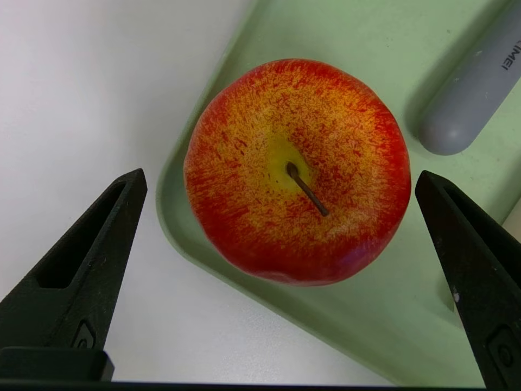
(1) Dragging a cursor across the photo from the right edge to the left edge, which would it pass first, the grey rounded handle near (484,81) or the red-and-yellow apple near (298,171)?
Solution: the grey rounded handle
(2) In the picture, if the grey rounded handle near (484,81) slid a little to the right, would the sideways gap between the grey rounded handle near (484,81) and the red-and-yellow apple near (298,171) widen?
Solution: yes
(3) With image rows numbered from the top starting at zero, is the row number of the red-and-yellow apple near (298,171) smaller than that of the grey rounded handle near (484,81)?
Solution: no
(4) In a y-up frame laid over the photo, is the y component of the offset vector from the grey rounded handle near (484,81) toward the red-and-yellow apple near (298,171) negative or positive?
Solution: negative
